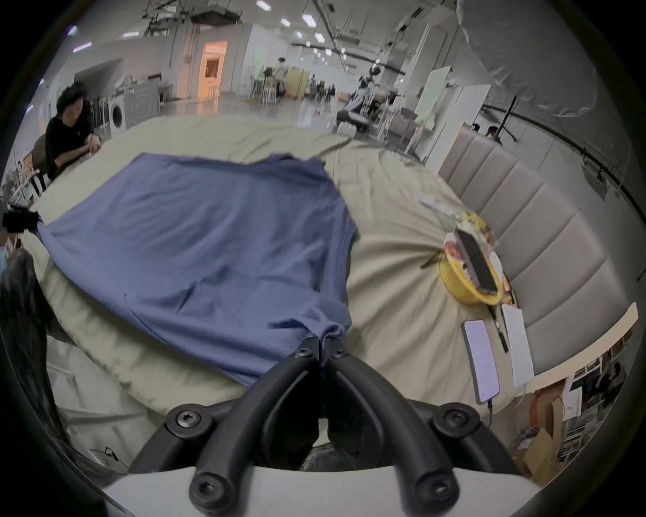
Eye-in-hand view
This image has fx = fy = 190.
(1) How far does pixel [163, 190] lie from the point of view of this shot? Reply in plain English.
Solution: The camera is 0.301 m from pixel [163, 190].
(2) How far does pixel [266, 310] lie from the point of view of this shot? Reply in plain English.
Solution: The camera is 0.213 m from pixel [266, 310].
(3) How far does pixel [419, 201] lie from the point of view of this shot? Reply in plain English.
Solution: The camera is 0.550 m from pixel [419, 201].
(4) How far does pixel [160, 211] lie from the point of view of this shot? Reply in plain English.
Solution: The camera is 0.268 m from pixel [160, 211].
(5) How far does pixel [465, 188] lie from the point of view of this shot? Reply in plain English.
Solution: The camera is 0.693 m from pixel [465, 188].
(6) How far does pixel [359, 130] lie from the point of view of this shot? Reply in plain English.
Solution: The camera is 3.234 m from pixel [359, 130].
